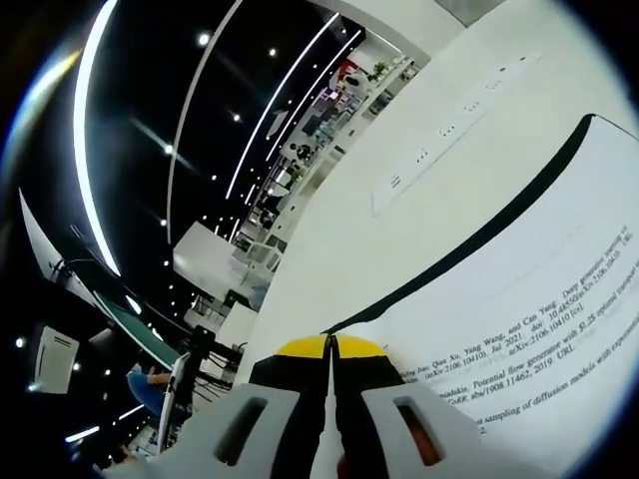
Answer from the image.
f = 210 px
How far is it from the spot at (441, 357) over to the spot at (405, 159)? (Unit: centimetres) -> 22.1
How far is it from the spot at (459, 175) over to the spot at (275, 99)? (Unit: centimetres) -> 537.5
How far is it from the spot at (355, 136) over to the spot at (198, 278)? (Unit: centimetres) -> 412.4
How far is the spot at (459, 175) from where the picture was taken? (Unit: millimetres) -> 124
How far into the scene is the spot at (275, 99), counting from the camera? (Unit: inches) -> 159.8
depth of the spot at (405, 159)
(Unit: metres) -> 0.224
